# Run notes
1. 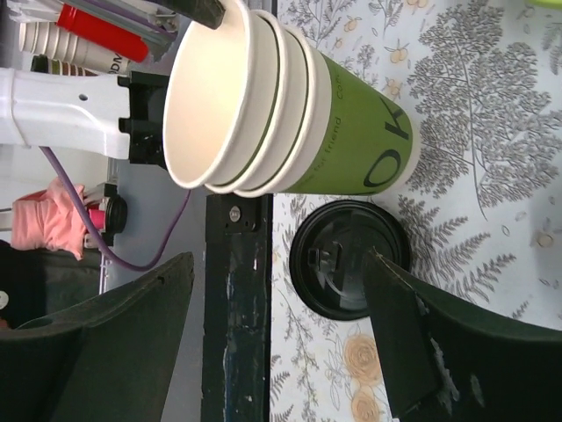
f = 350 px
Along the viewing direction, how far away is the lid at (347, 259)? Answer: 27.7 cm.
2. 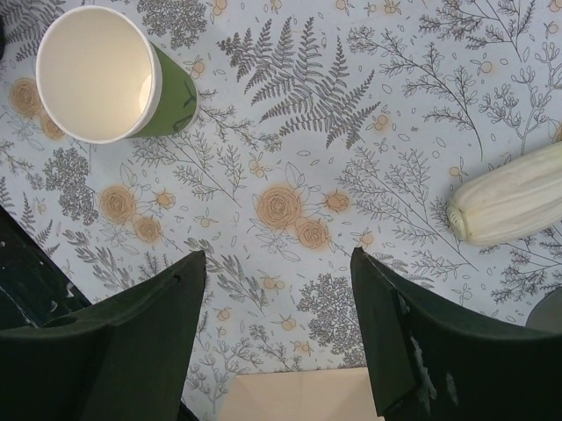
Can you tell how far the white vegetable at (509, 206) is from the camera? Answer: 26.3 cm.
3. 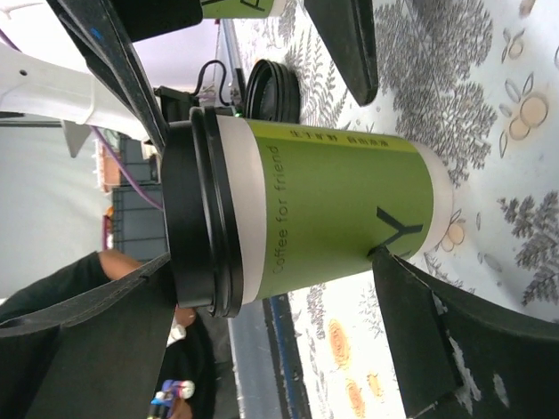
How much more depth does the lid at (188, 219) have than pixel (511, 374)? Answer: 5.5 cm.
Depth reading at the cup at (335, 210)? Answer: 13.2 cm.
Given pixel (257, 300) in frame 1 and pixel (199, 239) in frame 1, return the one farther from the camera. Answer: Pixel (199, 239) in frame 1.
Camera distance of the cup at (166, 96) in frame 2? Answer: 25.1 cm.
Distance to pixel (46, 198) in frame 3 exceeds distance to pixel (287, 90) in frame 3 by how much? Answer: 233.9 cm.
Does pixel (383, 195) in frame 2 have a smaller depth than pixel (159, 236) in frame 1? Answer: Yes.
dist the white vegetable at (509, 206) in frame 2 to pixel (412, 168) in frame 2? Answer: 8.2 cm.
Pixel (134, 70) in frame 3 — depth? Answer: 12.4 cm.
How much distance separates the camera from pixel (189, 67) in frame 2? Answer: 32.8 cm.
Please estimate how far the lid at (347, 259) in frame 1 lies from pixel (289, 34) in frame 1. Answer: 17.7 cm.
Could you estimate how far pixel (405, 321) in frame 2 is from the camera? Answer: 8.6 cm.
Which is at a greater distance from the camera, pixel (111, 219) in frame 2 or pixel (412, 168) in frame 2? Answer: Pixel (111, 219) in frame 2.
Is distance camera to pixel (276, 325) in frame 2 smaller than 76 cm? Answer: Yes.
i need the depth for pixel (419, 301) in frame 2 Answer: 8.8 cm.
